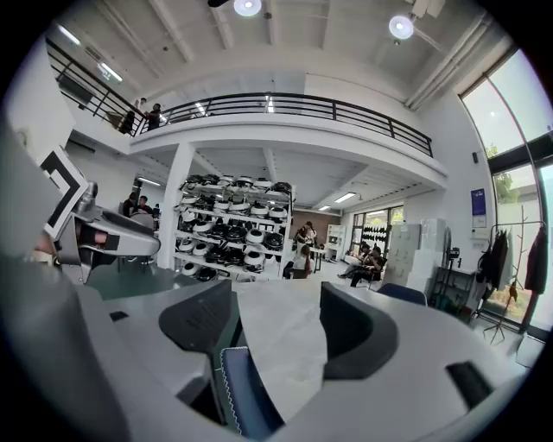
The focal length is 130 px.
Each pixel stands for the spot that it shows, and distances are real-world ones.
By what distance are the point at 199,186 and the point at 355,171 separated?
3147 mm

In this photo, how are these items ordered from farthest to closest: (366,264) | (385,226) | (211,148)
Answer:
(385,226) → (366,264) → (211,148)

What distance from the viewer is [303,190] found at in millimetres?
4694

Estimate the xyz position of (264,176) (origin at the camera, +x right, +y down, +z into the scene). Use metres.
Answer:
(-0.366, -1.322, 3.974)

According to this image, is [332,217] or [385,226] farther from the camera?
[332,217]

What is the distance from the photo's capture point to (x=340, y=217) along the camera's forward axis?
266.66 inches

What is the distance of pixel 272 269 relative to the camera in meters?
2.034

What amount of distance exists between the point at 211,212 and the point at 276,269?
4.548ft

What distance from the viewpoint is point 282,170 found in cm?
344.1

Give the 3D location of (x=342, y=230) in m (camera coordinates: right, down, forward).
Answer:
(3.356, 0.585, 6.196)

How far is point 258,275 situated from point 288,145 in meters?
2.030

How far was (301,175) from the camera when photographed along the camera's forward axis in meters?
3.548

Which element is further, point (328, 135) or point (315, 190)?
point (315, 190)

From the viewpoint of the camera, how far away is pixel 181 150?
192.8cm

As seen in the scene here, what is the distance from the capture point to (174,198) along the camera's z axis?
76.70 inches

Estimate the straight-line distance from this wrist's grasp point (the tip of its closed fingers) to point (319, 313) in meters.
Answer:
0.596

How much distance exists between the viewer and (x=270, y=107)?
207.1 centimetres

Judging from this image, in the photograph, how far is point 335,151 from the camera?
1.794 metres

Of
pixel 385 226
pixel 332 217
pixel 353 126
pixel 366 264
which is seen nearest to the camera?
pixel 353 126

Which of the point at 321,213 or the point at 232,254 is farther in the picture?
the point at 321,213

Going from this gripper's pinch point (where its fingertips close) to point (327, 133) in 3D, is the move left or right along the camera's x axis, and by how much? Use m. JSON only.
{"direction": "right", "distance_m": 0.790}

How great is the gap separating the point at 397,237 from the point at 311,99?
150.54 inches

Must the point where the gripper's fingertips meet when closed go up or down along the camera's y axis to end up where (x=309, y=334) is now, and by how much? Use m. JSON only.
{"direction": "down", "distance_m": 0.367}

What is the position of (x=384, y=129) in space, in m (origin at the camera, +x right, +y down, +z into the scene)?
(2.217, -1.835, 1.885)

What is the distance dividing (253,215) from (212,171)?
282.3cm

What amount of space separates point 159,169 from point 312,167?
18.614 ft

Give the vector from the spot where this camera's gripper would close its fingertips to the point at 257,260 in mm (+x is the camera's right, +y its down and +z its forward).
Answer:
(-291, 588, 1830)
